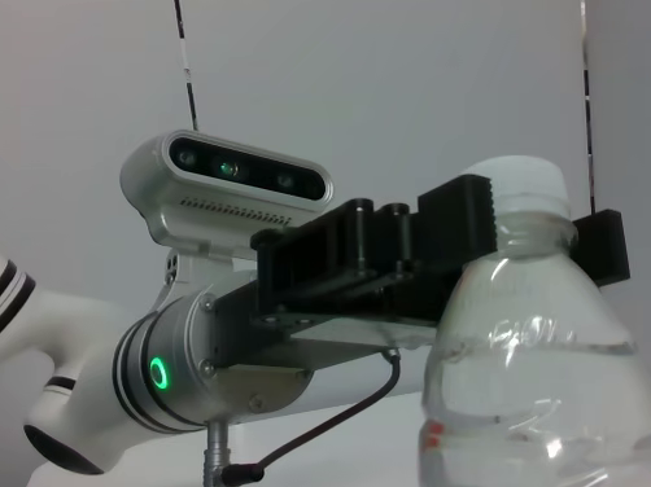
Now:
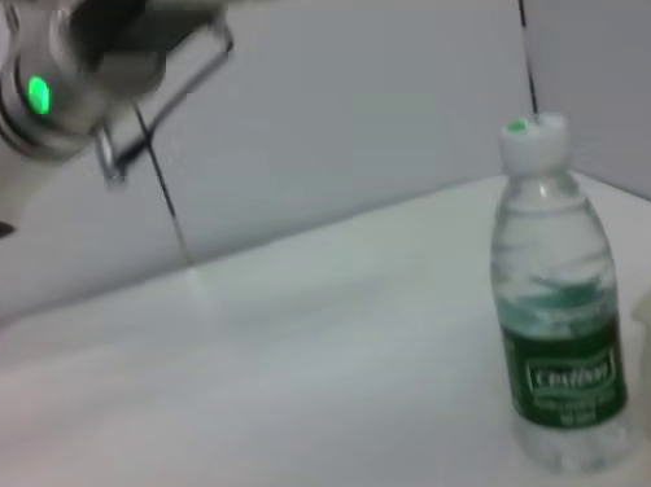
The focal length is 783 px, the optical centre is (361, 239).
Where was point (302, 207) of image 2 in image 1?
[355, 376]
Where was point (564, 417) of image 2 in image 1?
out of view
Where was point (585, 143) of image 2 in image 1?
[648, 351]
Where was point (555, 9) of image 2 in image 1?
[625, 218]
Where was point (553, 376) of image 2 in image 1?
out of view
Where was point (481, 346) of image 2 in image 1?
out of view
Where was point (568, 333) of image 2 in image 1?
out of view
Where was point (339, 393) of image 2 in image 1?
out of view
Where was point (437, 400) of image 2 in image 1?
out of view
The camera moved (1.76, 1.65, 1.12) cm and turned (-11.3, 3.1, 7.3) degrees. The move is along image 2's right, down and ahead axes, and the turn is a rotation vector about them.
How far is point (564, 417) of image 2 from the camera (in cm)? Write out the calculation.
Same point in image 1: out of view, so can't triangulate
Estimated depth ≈ 39.2 cm
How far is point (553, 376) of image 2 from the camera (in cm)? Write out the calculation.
Same point in image 1: out of view, so can't triangulate
Estimated depth ≈ 38.4 cm
